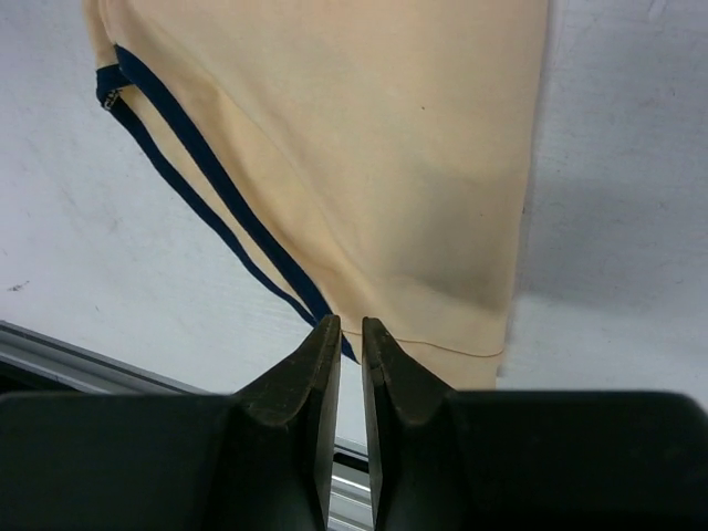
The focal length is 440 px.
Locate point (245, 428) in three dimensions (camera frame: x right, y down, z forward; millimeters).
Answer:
(-10, 15, 41)

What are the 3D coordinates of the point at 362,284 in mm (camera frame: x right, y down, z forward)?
(5, 9, 192)

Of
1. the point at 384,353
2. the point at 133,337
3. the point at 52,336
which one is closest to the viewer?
the point at 384,353

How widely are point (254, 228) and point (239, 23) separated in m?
0.080

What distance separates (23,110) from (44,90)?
0.070 ft

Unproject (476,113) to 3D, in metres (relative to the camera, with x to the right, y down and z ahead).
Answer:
(0.041, -0.050, 0.143)

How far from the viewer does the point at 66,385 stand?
0.321m

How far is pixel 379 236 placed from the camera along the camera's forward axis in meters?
0.177

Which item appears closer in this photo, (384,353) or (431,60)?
(384,353)

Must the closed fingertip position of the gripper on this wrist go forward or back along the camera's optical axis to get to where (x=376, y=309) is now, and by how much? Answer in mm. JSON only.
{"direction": "forward", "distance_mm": 46}

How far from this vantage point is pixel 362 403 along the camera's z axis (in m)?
0.227

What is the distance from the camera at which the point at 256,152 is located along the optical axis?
0.585 feet

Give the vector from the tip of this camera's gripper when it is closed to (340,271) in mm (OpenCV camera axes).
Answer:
(-2, -15, 42)

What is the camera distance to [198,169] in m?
0.193

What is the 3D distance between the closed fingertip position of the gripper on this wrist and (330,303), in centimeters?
5.2

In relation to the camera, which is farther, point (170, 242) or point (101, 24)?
point (170, 242)

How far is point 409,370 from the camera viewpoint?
3.70 inches

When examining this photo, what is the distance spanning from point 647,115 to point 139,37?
18.3 cm

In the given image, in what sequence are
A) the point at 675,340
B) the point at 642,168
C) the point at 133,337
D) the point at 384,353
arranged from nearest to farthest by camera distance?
the point at 384,353
the point at 642,168
the point at 675,340
the point at 133,337

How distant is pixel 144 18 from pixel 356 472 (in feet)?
0.831

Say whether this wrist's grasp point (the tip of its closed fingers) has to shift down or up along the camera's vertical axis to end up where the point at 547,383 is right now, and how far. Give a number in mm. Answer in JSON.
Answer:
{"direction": "down", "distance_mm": 32}

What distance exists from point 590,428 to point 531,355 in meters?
0.159

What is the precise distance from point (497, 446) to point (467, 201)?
0.444 feet

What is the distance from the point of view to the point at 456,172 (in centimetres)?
15.4

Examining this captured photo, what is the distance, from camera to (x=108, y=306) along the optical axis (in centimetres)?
26.5

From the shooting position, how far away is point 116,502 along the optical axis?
0.029 meters

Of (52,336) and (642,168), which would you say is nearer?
(642,168)
